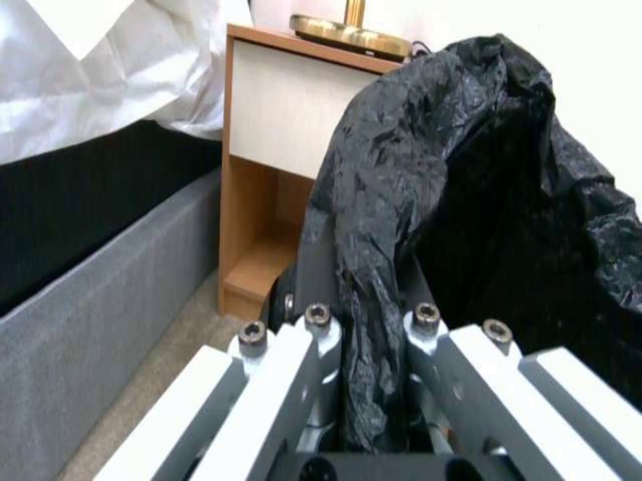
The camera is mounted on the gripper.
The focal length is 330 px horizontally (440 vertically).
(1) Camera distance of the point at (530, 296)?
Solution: 203 mm
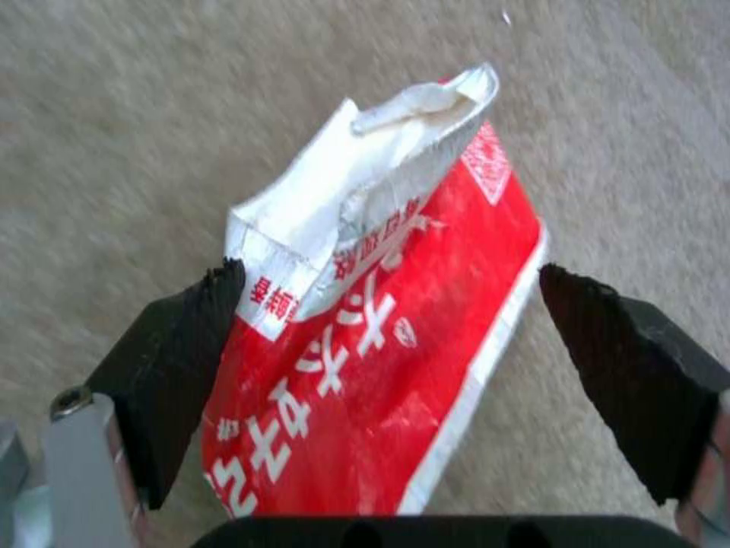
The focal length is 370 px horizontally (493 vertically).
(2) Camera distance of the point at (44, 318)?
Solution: 105 mm
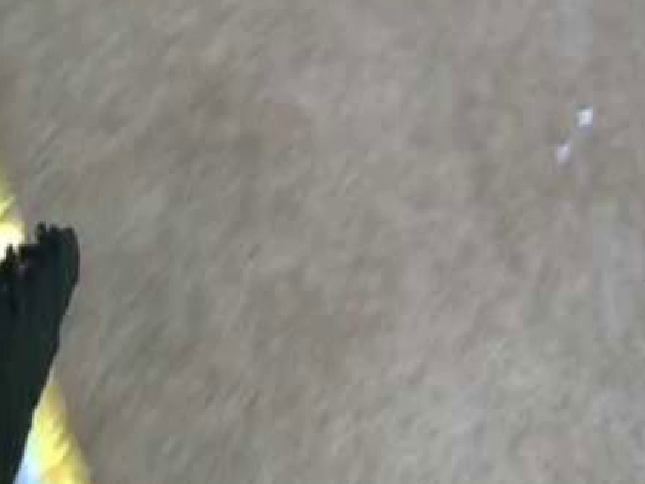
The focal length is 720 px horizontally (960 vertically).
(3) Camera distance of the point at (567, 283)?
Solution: 369 mm
